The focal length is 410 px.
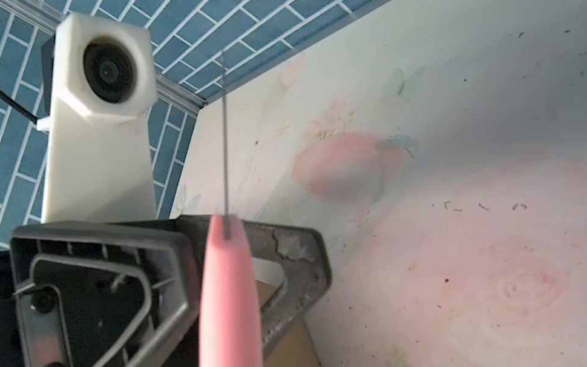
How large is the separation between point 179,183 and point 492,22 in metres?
0.605

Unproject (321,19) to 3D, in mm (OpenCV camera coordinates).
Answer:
(33, -215, 669)

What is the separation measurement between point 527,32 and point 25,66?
769 mm

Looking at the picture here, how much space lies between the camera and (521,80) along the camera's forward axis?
1.256ft

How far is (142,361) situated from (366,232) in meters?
0.350

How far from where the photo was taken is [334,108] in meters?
0.549

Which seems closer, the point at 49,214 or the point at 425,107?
the point at 49,214

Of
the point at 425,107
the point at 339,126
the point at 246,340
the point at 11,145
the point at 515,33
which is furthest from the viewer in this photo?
the point at 11,145

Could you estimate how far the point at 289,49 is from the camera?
0.741 m

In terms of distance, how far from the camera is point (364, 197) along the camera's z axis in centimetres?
45.1

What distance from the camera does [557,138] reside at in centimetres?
34.2

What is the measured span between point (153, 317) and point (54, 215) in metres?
0.069

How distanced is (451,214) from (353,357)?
0.145 metres

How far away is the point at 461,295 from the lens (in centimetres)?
33.5

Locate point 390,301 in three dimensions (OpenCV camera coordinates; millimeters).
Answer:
(85, 102, 376)

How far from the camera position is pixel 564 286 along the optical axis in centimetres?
29.2

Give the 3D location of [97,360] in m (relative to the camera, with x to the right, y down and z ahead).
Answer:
(-0.056, 0.047, 0.103)

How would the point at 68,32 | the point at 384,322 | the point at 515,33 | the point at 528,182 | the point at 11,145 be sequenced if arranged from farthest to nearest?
the point at 11,145
the point at 515,33
the point at 384,322
the point at 528,182
the point at 68,32

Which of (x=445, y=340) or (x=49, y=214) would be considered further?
(x=445, y=340)

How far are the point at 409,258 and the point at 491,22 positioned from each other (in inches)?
8.27

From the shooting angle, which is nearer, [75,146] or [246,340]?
[246,340]

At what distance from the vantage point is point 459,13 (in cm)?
46.4

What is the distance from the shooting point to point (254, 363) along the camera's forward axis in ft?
0.212
